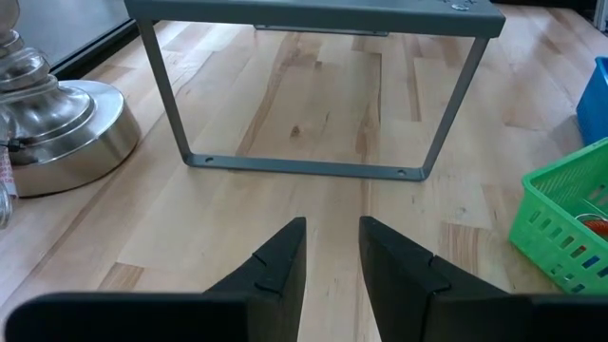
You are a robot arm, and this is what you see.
Do you need to move left to be aligned with the blue bin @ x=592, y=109?
Answer: No
What forward advance puts the fingertips level with the blue bin? Round it. Reply in plain English.
Answer: Ignoring sideways offset, the blue bin is ahead of the fingertips along the gripper's axis by 21 centimetres.
